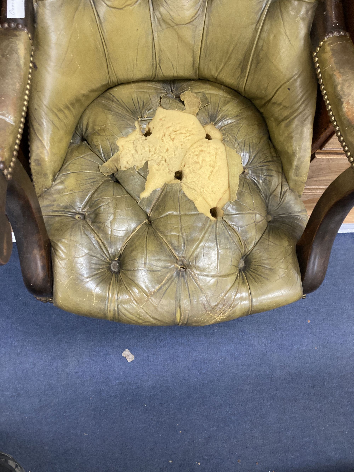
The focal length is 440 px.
<question>Does the curved wooden arm at (30, 234) fit in 10 centimetres of space side to side?</question>
<answer>yes</answer>
<question>What distance separates the curved wooden arm at (30, 234) from the camera? Reply in plain English.</question>
<answer>88.0 centimetres from the camera.</answer>
